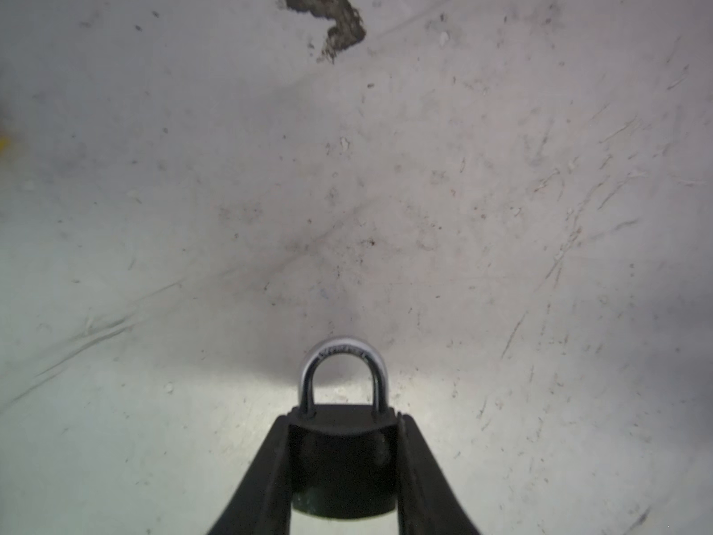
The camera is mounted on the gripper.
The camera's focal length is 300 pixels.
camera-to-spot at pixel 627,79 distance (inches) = 5.0
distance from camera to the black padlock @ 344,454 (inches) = 3.3
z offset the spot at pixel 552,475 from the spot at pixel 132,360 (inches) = 1.3
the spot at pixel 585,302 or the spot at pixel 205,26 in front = spot at pixel 205,26
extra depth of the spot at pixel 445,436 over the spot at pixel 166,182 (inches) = 1.1
